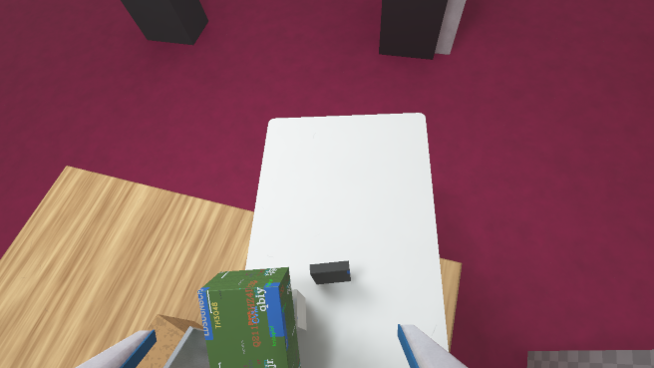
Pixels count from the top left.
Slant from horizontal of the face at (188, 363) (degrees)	79
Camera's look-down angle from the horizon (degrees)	60
